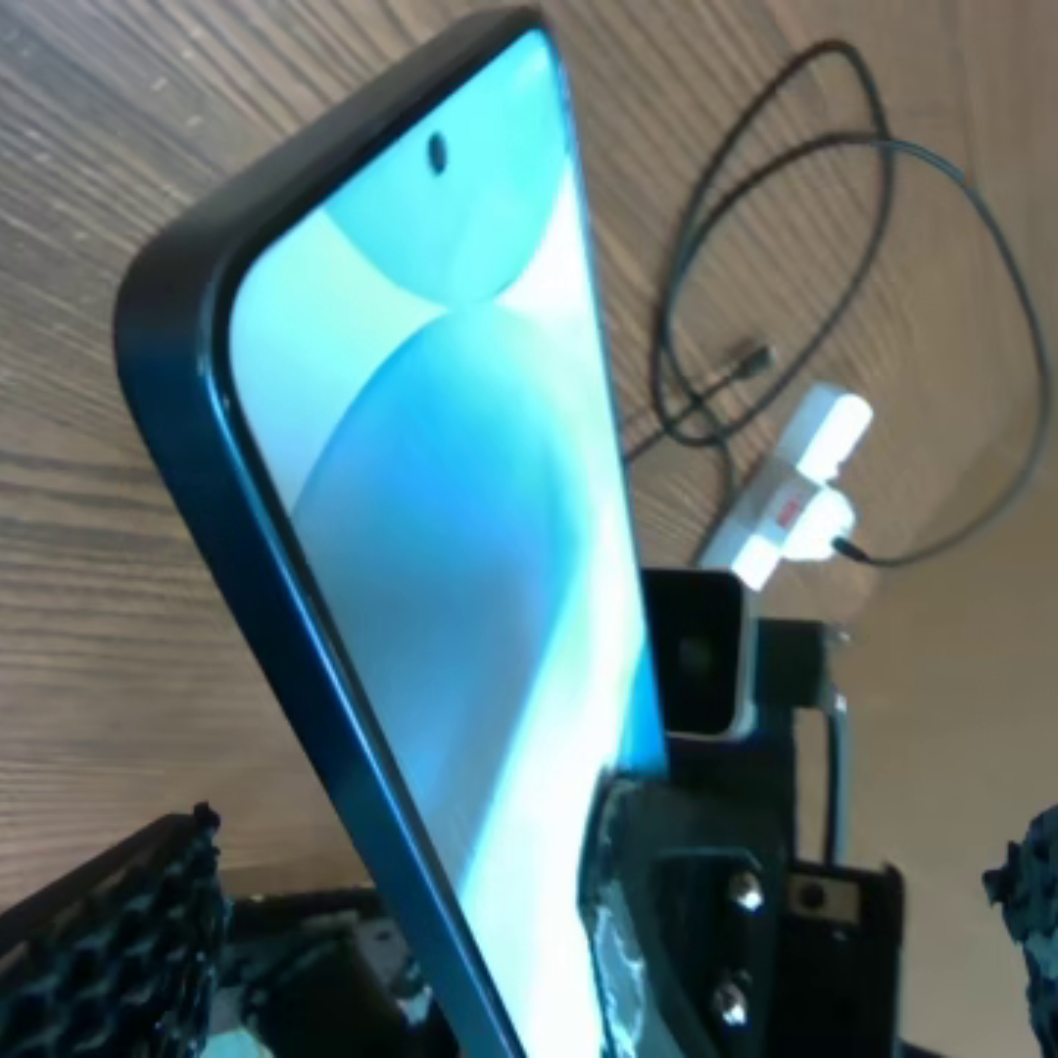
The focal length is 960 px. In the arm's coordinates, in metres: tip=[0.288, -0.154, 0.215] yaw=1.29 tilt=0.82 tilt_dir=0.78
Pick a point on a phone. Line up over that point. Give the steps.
Phone: pixel (362, 357)
Spot straight below the gripper: (492, 773)
Error right in the picture ~ 0.001 m
Error up in the picture ~ 0.047 m
Picture right, in the arm's axes = (cos(yaw), sin(yaw)) = (cos(1.29), sin(1.29)) = (0.277, 0.961)
Picture up, in the arm's axes = (-sin(yaw), cos(yaw)) = (-0.961, 0.277)
Move = error right * picture right + error up * picture up = 0.001 * (0.277, 0.961) + 0.047 * (-0.961, 0.277) = (-0.045, 0.014) m
New position = tip + move = (0.288, -0.154) + (-0.045, 0.014) = (0.243, -0.140) m
Length of the move = sqrt((-0.045)**2 + 0.014**2) = 0.047 m
Lined up to begin with (within 0.02 m)? 0.047 >= 0.02, so no
